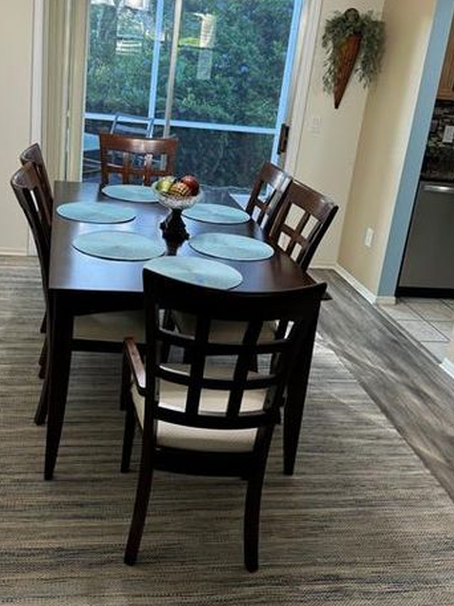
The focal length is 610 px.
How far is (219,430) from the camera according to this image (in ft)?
5.82

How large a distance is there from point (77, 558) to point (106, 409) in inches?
32.9

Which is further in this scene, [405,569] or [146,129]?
[146,129]

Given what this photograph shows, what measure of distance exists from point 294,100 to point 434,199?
1226mm

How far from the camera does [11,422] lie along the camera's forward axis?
8.15ft

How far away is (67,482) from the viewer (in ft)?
7.27

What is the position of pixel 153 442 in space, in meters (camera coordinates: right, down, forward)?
(-0.21, 0.39, 1.78)

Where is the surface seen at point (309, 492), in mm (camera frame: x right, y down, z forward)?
(302, 696, 2367)

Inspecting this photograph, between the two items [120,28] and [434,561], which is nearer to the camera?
[434,561]

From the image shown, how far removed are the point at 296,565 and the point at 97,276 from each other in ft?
3.68

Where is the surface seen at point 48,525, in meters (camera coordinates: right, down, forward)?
(-0.58, 0.72, 2.01)

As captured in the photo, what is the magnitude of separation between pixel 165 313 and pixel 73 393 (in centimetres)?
60

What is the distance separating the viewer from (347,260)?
476 centimetres

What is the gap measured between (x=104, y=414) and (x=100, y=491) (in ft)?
1.60

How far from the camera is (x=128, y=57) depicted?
4190 millimetres

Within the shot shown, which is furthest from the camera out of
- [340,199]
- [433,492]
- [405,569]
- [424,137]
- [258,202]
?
[340,199]

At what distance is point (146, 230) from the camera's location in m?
2.61

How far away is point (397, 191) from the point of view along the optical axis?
159 inches

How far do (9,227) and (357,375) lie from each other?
262 cm

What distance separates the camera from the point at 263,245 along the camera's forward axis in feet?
8.50

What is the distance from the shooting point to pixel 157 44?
417 centimetres

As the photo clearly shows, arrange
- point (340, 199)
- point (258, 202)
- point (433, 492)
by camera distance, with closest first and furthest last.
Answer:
point (433, 492) < point (258, 202) < point (340, 199)
